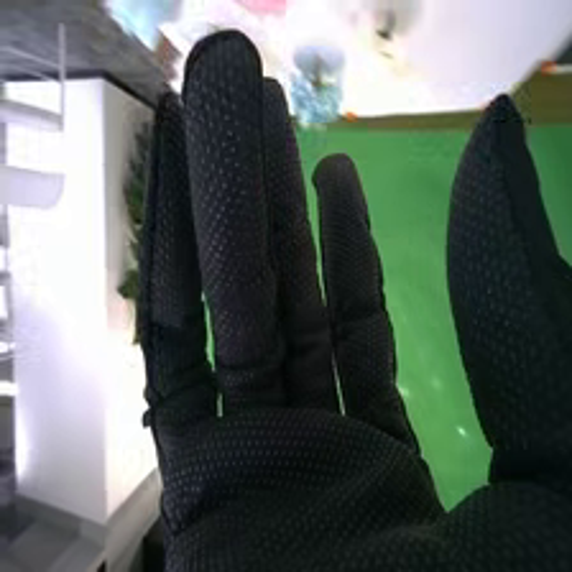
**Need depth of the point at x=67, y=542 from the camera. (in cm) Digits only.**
261

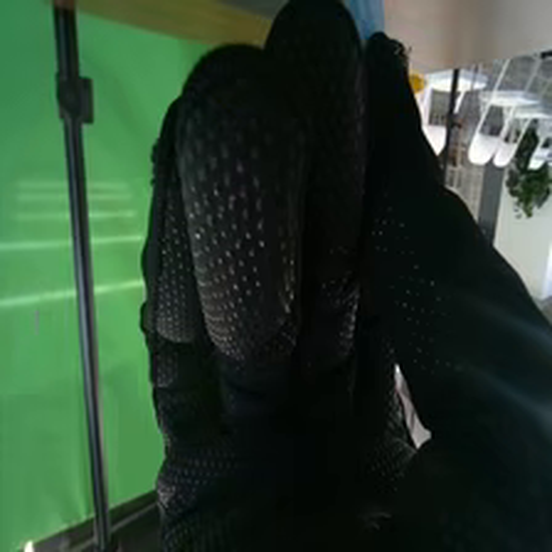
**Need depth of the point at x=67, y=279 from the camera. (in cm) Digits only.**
107

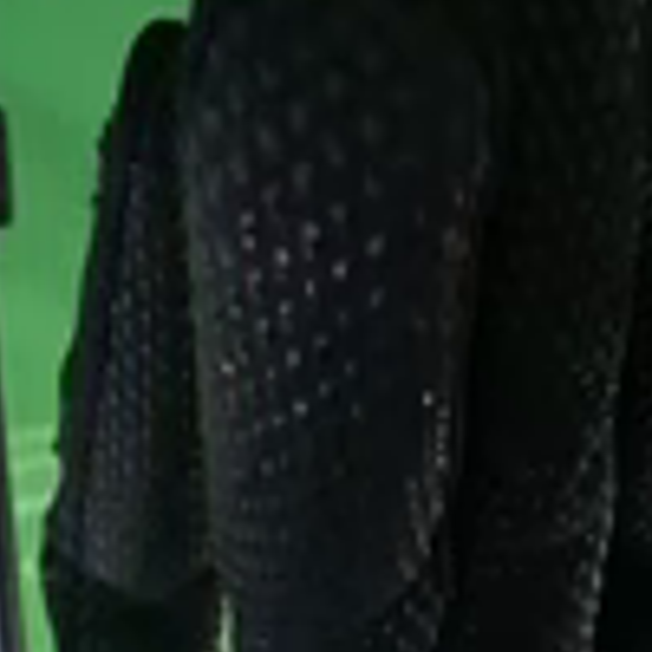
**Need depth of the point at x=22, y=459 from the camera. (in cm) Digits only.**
115

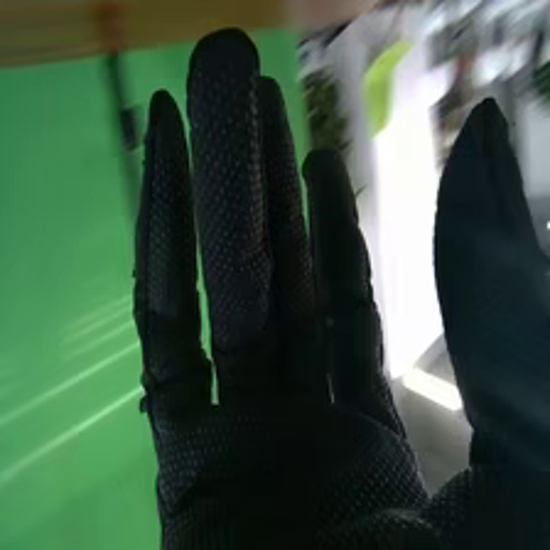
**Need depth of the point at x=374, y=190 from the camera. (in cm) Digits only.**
296

